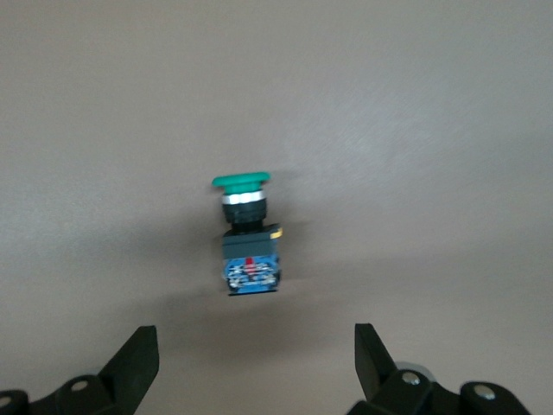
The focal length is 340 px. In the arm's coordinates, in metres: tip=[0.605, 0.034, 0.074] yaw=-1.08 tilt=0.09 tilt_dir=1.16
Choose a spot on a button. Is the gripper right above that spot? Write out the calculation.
Button: at (246, 232)
Where the gripper would land: (265, 298)
Error right in the picture ≈ -0.012 m
Error up in the picture ≈ 0.041 m
Picture right, in the arm's axes = (cos(yaw), sin(yaw)) = (cos(-1.08), sin(-1.08)) = (0.471, -0.882)
Picture up, in the arm's axes = (-sin(yaw), cos(yaw)) = (0.882, 0.471)
Move = error right × picture right + error up × picture up = -0.012 × (0.471, -0.882) + 0.041 × (0.882, 0.471) = (0.031, 0.030) m
Target = tip + move = (0.605, 0.034) + (0.031, 0.030) = (0.636, 0.064) m
Distance to move = √(0.031² + 0.030²) = 0.043 m
Lined up (within 0.02 m)? 0.043 ≥ 0.02, so no
